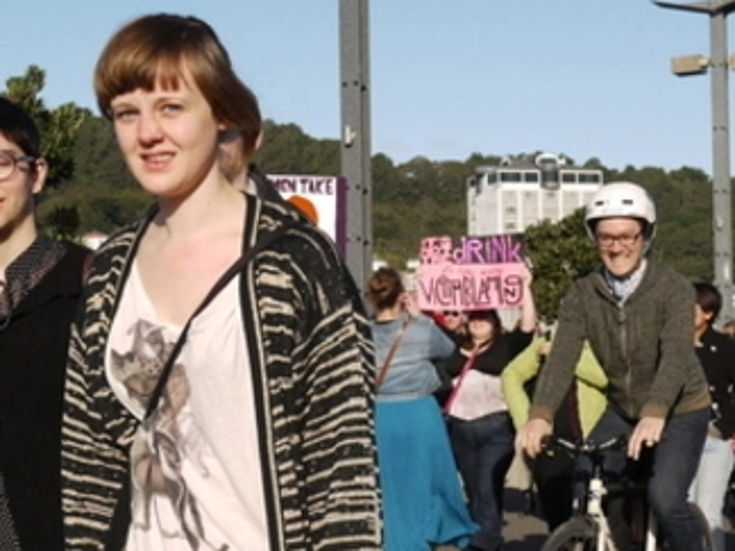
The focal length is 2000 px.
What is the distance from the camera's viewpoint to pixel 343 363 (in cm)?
349

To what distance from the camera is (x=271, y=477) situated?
11.3ft

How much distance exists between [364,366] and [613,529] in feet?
17.7

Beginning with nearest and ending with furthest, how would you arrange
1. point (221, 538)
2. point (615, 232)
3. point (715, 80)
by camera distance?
1. point (221, 538)
2. point (615, 232)
3. point (715, 80)

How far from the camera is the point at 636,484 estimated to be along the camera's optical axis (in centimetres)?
845

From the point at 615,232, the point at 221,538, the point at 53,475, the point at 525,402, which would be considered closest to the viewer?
the point at 221,538

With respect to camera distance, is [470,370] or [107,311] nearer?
[107,311]

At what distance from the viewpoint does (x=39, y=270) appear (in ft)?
14.4

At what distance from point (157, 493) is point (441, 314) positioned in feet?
45.6

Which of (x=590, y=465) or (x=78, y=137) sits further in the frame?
(x=78, y=137)

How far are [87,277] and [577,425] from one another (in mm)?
5931

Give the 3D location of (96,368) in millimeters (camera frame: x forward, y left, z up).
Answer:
(3625, 492, -169)

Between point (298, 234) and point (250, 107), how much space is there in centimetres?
27

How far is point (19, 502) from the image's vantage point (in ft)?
13.7

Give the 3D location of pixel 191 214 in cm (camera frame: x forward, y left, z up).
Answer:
(366, 32, 11)

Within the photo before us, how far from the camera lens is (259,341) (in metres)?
3.45

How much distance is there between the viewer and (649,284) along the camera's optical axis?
831 centimetres

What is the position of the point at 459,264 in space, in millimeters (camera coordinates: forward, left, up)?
(17336, -796, 97)

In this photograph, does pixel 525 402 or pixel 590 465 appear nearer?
pixel 590 465

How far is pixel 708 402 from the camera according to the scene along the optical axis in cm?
847

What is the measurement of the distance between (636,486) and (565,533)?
0.76 m

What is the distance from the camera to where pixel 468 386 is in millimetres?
13880

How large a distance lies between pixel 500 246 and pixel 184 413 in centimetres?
1405
